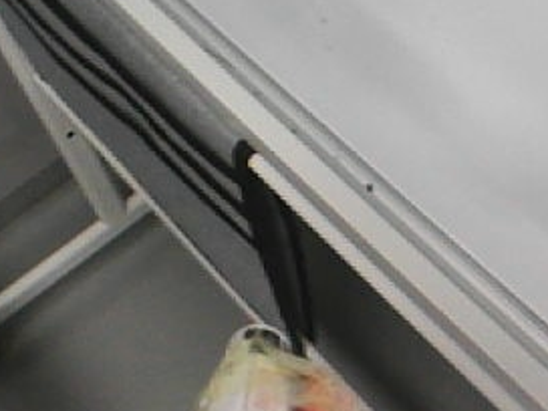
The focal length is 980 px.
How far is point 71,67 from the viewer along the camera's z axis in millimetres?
709

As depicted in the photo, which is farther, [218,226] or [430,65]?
[218,226]

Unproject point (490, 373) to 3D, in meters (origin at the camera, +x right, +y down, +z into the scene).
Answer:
(0.091, 0.071, 0.417)

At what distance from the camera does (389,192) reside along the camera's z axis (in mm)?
375

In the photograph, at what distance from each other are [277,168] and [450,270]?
129mm

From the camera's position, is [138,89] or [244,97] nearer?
[244,97]

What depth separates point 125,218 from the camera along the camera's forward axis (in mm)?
1330

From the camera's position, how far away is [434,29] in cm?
27.3

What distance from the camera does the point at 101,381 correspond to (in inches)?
50.68

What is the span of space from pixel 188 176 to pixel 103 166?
61.2 centimetres

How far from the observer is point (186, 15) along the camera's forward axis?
1.462ft

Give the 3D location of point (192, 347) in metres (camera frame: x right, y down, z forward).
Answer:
(-0.108, 0.188, 1.294)

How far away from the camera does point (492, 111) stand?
0.901 feet

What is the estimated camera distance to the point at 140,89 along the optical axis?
0.603m

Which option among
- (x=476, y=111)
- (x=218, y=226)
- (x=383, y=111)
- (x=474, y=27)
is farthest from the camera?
(x=218, y=226)

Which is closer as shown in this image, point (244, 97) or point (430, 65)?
point (430, 65)

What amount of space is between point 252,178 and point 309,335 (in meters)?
0.226

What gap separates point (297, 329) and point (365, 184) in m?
0.355

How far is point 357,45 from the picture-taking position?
318mm

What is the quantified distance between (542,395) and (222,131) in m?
0.230

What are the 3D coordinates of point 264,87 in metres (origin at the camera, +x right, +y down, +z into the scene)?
(-0.004, -0.049, 0.417)

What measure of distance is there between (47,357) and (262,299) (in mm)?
677

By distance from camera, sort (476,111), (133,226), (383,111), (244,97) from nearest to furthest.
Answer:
(476,111) → (383,111) → (244,97) → (133,226)
